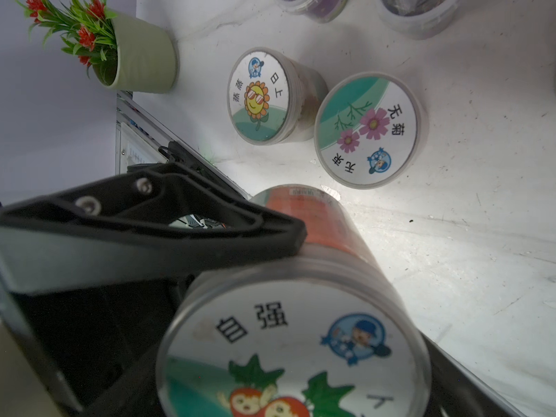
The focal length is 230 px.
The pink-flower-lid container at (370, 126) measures 0.081 m across.
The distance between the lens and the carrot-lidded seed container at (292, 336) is 0.060 m.
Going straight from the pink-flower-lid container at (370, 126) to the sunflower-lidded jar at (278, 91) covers 0.091 m.
